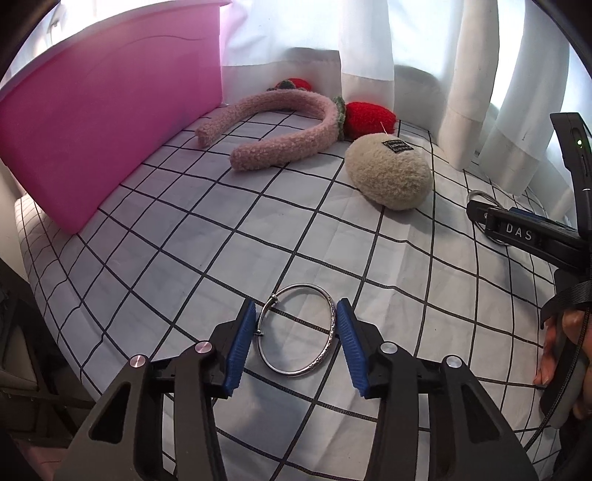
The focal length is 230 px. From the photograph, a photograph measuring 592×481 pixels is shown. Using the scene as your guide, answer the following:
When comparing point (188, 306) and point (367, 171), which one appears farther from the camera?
point (367, 171)

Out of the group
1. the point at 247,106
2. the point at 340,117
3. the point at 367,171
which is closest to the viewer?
the point at 367,171

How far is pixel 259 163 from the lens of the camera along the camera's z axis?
18.9 cm

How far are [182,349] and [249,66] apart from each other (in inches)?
13.41

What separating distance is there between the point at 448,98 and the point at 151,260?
1.104 ft

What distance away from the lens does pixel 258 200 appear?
0.174 metres

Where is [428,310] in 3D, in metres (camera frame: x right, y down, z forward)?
(0.085, 0.040, 0.124)

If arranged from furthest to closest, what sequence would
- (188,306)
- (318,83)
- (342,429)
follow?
1. (318,83)
2. (188,306)
3. (342,429)

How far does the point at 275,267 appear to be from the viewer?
0.142 m

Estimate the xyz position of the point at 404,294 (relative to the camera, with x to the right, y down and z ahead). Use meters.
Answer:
(0.069, 0.030, 0.130)

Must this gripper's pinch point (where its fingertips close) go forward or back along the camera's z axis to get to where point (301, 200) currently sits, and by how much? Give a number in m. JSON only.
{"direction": "forward", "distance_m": 0.043}

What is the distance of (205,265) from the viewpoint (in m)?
0.143

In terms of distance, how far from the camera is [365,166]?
0.503ft

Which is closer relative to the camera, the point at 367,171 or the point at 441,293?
the point at 441,293

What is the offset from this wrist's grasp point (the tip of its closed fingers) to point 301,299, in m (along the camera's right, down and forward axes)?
(0.004, -0.005, 0.000)

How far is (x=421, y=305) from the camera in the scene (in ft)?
0.413

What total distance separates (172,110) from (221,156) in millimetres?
111

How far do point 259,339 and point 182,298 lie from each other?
2.20 inches

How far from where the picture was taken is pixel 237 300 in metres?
0.130

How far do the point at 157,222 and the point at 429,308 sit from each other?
0.700 ft

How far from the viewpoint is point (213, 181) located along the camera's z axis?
0.618 feet

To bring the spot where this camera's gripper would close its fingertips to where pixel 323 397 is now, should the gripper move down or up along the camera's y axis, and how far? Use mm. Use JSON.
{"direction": "down", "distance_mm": 43}

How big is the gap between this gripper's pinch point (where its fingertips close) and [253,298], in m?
0.026

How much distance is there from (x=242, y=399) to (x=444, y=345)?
0.123 meters

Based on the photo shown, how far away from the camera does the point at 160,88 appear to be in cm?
17.6

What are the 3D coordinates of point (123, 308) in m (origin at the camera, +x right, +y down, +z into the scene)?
(-0.121, 0.043, 0.122)

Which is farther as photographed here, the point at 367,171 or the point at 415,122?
the point at 415,122
